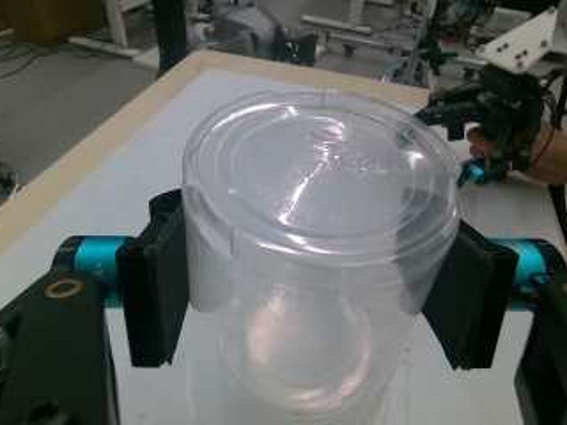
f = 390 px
Prompt: Could you tell me how far apart the spot at pixel (121, 50) and the spot at pixel (396, 43) really are (cm)? Roughly is fine. Digits only.
Response: 166

Prompt: Please give distance of the spot at pixel (291, 41) from the spot at pixel (401, 62). [cm] Roughly is fine. Digits only.
Response: 62

Prompt: What's the distance to the spot at pixel (396, 43) from the camera position (cm)? Roughly is fine. Digits only.
Response: 245

Prompt: So how much further back is the spot at pixel (121, 50) than the spot at pixel (162, 170), then (cm)? Roughly is fine. Digits only.
Response: 164

Prompt: what is distance of the spot at pixel (291, 41) to the camera
[cm] Roughly is fine. Digits only.
Response: 199

Prompt: Say the depth of the spot at pixel (401, 62). [cm] Roughly is fine. Digits only.
Response: 213

Prompt: Give me the depth of the spot at pixel (84, 96). [cm] Roughly is fine. Digits only.
Response: 176

